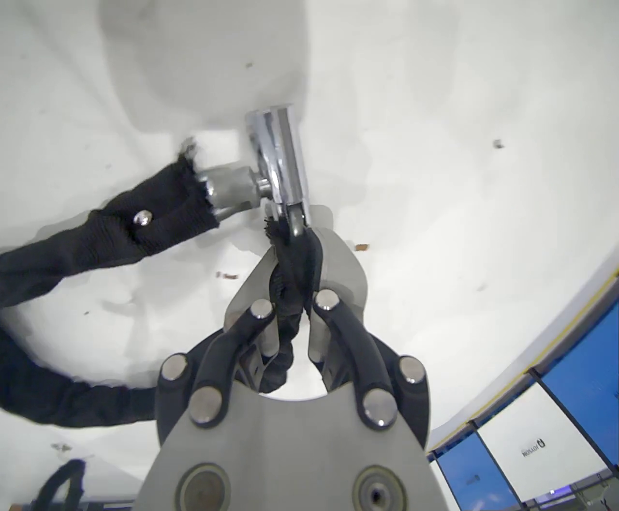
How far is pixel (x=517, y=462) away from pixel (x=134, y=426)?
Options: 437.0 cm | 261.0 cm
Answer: 437.0 cm
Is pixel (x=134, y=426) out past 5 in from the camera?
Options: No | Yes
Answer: Yes
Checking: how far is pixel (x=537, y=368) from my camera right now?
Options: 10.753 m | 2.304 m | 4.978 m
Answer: 2.304 m
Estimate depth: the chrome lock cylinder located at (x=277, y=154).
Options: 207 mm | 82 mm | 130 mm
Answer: 82 mm
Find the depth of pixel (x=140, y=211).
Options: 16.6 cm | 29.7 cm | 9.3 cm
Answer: 9.3 cm
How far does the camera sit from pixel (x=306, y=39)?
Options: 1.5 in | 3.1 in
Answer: 3.1 in
